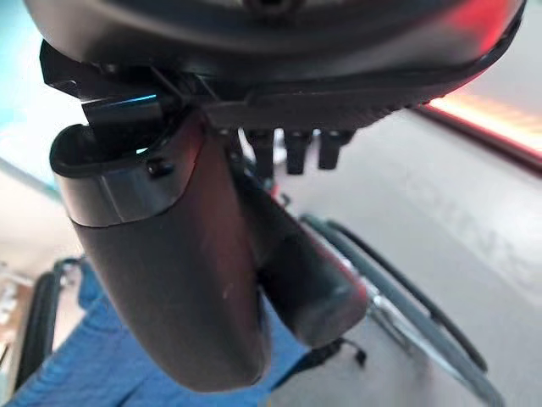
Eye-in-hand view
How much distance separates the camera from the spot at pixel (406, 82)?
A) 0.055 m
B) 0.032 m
A)

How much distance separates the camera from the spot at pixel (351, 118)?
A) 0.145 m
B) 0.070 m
B)

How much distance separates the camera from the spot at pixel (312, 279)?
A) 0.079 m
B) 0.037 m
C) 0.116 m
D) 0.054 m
A)

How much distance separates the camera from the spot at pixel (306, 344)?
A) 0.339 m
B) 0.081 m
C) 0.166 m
B)

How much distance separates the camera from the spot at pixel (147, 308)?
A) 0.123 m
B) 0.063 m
B)

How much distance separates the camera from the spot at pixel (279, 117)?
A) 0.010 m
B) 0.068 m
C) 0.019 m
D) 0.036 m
B)

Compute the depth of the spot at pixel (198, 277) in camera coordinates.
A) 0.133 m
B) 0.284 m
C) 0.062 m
C)

